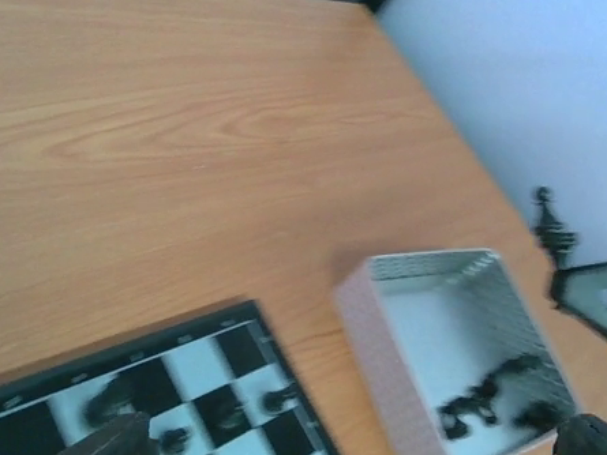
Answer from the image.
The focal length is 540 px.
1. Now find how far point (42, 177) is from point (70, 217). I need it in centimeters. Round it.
About 3 cm apart.
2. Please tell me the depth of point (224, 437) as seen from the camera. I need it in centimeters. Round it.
The camera is 31 cm from point (224, 437).
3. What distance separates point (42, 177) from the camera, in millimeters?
368 mm or so.
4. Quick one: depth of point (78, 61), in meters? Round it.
Roughly 0.44 m from the viewpoint.
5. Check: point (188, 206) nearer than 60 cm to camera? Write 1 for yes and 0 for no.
1
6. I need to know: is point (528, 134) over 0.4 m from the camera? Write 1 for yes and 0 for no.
1
